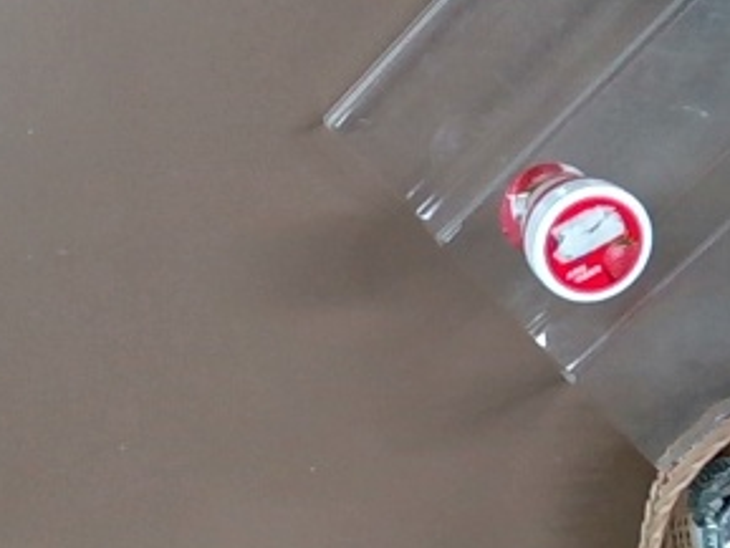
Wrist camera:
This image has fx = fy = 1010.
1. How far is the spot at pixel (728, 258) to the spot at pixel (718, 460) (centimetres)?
Approx. 12.5 cm.
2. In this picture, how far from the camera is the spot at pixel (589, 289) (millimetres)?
Approx. 436 mm.
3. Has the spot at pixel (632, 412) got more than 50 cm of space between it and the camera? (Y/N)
Y.
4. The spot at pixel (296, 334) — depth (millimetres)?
Approx. 636 mm.
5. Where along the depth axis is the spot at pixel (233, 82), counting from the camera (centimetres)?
Approx. 59.8 cm.
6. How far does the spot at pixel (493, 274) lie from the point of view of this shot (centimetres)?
Approx. 63.4 cm.
